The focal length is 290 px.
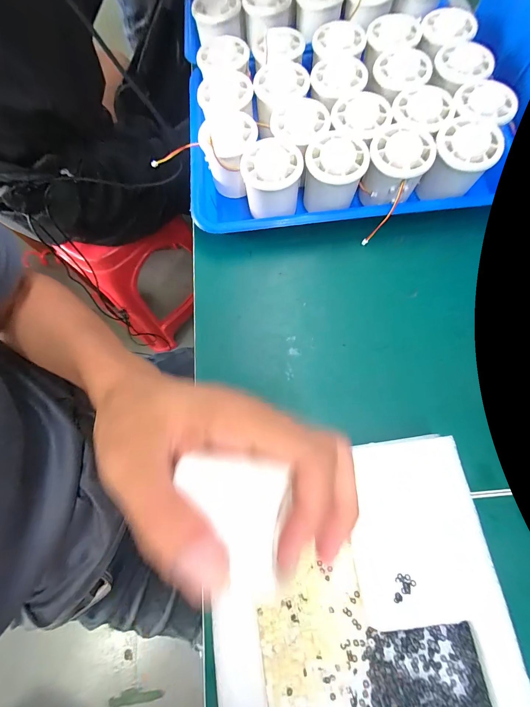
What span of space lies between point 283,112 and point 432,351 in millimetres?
271

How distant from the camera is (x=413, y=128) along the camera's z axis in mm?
270

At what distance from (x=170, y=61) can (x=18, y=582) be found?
1.211 metres

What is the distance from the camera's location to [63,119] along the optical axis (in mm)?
392

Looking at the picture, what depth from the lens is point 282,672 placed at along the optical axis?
18.9cm

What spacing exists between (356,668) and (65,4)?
1.995 feet

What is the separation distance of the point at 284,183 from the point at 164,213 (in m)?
0.385

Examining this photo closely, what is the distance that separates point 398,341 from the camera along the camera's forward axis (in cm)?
28.4

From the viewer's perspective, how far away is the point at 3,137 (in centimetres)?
39.2

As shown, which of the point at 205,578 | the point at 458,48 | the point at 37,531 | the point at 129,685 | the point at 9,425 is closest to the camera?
the point at 205,578

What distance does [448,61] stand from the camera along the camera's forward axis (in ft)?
0.988

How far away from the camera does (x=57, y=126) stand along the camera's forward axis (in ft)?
1.298

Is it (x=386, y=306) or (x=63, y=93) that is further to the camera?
(x=63, y=93)

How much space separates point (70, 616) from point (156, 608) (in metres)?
0.100

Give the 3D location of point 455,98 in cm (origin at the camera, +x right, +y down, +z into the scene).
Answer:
(18.3, -24.5, 28.2)

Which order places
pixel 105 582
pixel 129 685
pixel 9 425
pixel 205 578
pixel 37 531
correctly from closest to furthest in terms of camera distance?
pixel 205 578 → pixel 9 425 → pixel 37 531 → pixel 105 582 → pixel 129 685

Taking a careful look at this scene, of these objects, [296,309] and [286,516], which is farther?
[296,309]

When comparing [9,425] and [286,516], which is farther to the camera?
[9,425]

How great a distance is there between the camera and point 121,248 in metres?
0.662

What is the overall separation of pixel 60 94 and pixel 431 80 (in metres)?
0.432

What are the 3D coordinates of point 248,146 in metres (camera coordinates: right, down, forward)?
(-0.016, -0.193, 0.275)

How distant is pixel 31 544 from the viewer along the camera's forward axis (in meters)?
0.266

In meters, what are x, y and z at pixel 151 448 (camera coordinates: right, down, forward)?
(-0.050, 0.042, 0.129)
